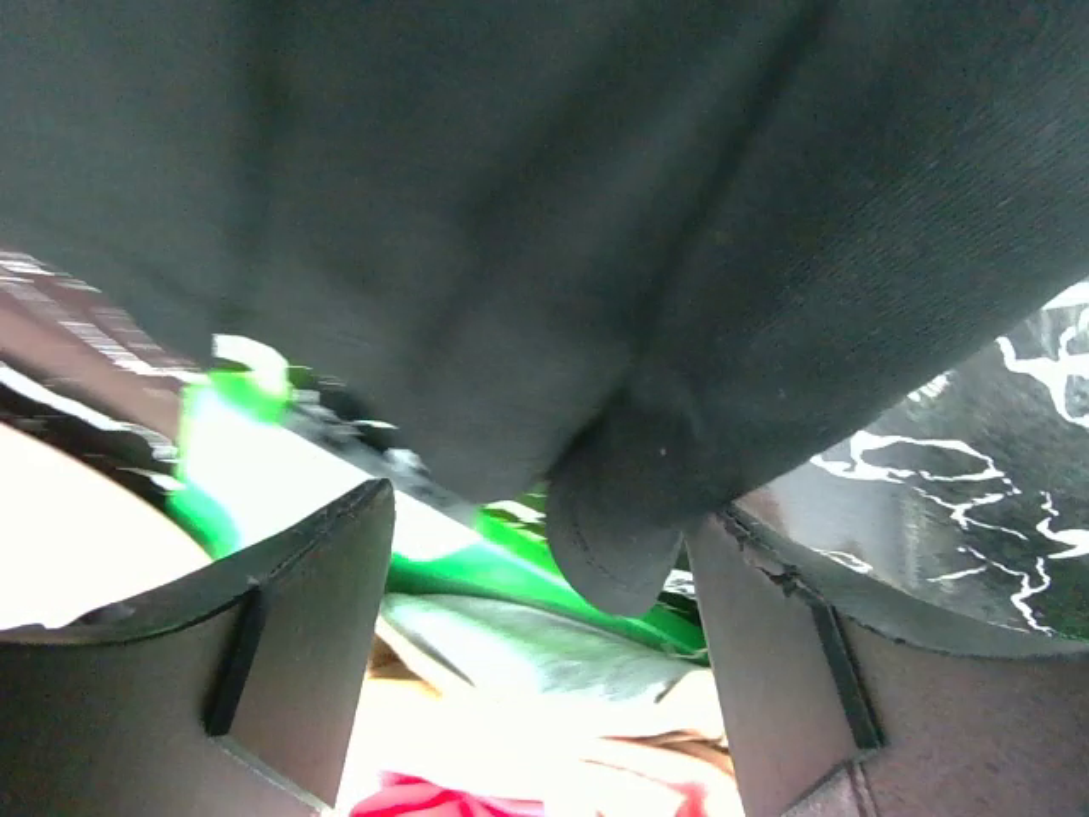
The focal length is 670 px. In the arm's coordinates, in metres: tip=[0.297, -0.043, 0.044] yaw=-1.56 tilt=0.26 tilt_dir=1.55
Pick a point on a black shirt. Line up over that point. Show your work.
Black shirt: at (635, 521)
Going straight down, the gripper lands at: (565, 419)
Error right in the image: about 0.022 m
Error up in the image: about -0.010 m
Image right, in the arm's axes = (cos(yaw), sin(yaw)) = (cos(-1.56), sin(-1.56)) = (0.011, -1.000)
Image up, in the arm's axes = (-sin(yaw), cos(yaw)) = (1.000, 0.011)
Move = error right * image right + error up * image up = 0.022 * (0.011, -1.000) + (-0.010) * (1.000, 0.011) = (-0.010, -0.022) m
Target = tip + move = (0.297, -0.043) + (-0.010, -0.022) = (0.287, -0.065) m
Length of the move = sqrt((-0.010)^2 + (-0.022)^2) = 0.024 m
Lined up already (within 0.02 m)? 0.024 >= 0.02, so no
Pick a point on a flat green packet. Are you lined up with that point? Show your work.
Flat green packet: at (511, 545)
Going straight down, the gripper lands at: (565, 419)
Error right in the image: about -0.017 m
Error up in the image: about -0.073 m
Image right, in the arm's axes = (cos(yaw), sin(yaw)) = (cos(-1.56), sin(-1.56)) = (0.011, -1.000)
Image up, in the arm's axes = (-sin(yaw), cos(yaw)) = (1.000, 0.011)
Move = error right * image right + error up * image up = -0.017 * (0.011, -1.000) + (-0.073) * (1.000, 0.011) = (-0.073, 0.016) m
Target = tip + move = (0.297, -0.043) + (-0.073, 0.016) = (0.224, -0.027) m
Length of the move = sqrt((-0.073)^2 + 0.016^2) = 0.075 m
Lined up (within 0.02 m)? 0.075 >= 0.02, so no
